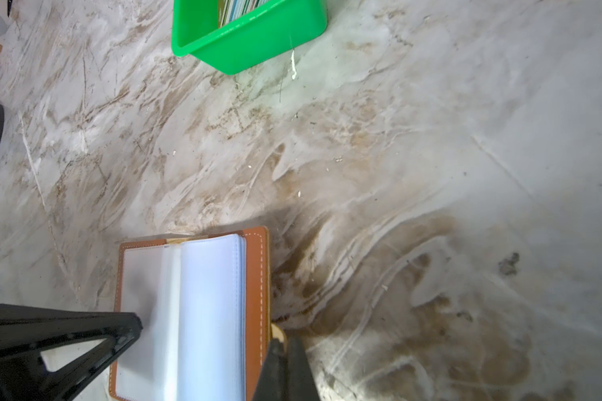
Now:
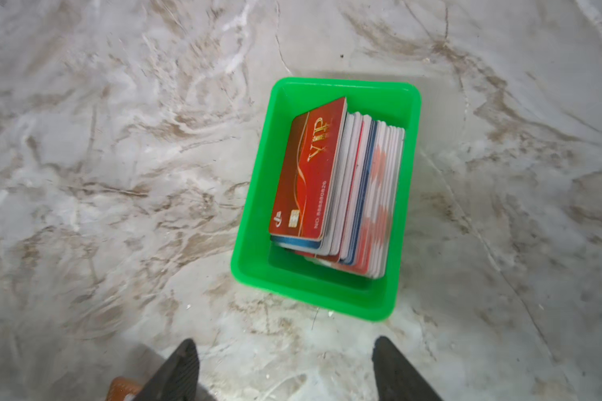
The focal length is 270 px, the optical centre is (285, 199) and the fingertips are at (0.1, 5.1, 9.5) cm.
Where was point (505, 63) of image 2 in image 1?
out of view
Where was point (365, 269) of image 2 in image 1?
out of view
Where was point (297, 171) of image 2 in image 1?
out of view
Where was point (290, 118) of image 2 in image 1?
out of view
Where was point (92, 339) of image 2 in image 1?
[110, 224]
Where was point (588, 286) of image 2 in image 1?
out of view
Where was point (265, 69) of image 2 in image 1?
out of view
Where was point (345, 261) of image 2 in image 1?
out of view
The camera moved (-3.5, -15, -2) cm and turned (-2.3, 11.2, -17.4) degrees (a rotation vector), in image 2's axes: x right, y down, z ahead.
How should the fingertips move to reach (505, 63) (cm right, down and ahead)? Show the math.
Same point in image 1: out of view, so can't triangulate
Estimated depth ≈ 19.2 cm
Right of the camera ≈ 15.7 cm
Down from the camera ≈ -9.0 cm
Offset = (right, down, depth) - fingertips = (15.7, -9.0, 19.2) - (0.1, 5.1, 9.5) = (15.6, -14.1, 9.7) cm
Is that point where the fingertips would close? no
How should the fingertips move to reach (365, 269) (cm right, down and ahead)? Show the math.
Same point in image 1: out of view, so can't triangulate
Estimated depth ≈ 15.1 cm
Right of the camera ≈ 4.5 cm
Down from the camera ≈ 3.6 cm
Offset = (right, down, depth) - fingertips = (4.5, 3.6, 15.1) - (0.1, 5.1, 9.5) = (4.4, -1.5, 5.6) cm
Is that point where the fingertips would close? no
